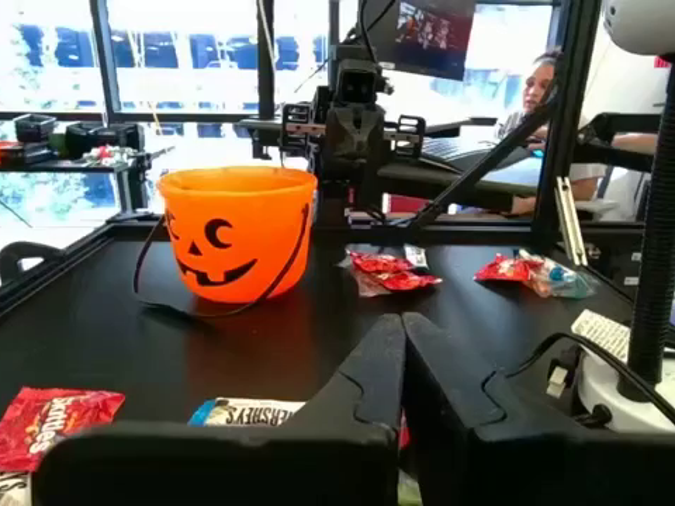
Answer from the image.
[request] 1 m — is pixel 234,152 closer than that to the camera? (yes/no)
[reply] No
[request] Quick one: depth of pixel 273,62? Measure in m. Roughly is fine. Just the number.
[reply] 1.16
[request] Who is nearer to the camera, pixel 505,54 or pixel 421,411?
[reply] pixel 421,411
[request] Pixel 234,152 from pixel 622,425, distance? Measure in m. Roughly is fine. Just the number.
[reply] 3.57
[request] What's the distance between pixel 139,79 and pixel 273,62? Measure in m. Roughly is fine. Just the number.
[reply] 2.69
